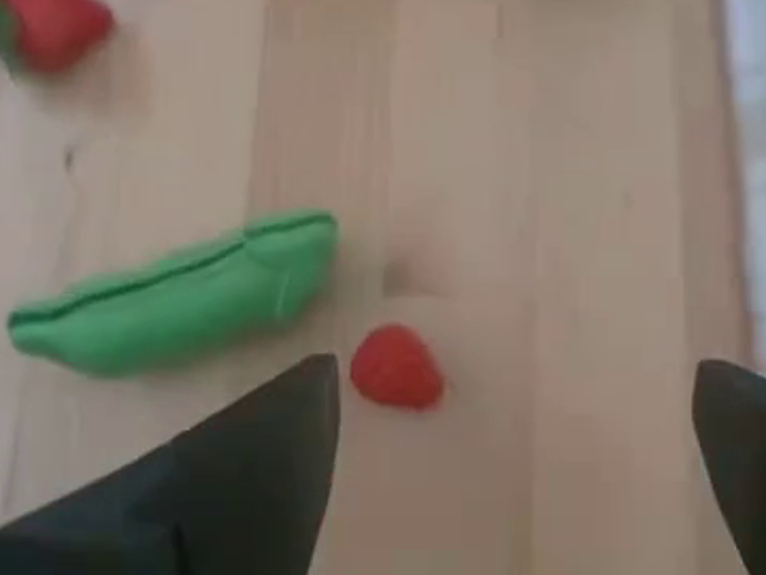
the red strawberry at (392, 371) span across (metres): 0.03
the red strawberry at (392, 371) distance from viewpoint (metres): 0.20
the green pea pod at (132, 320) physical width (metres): 0.03
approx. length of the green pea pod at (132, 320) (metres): 0.09
